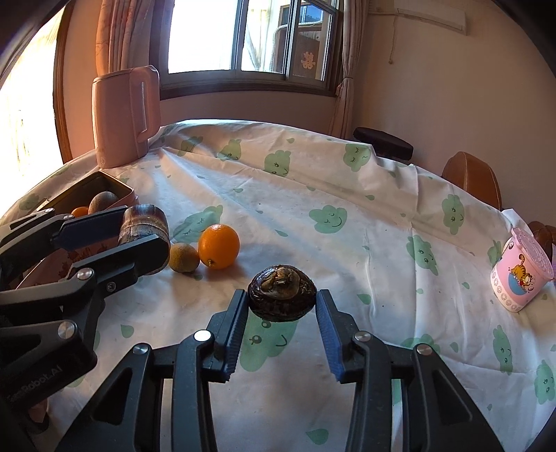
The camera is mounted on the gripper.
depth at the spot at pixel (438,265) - 0.201 m
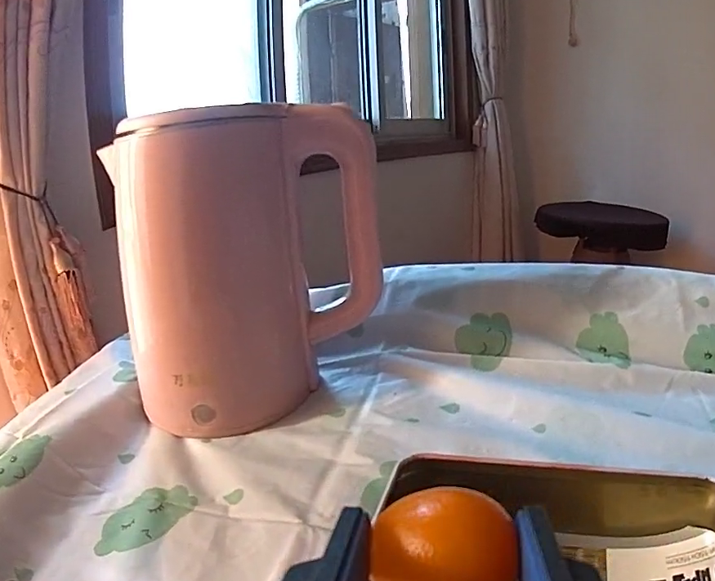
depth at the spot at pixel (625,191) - 2.214 m
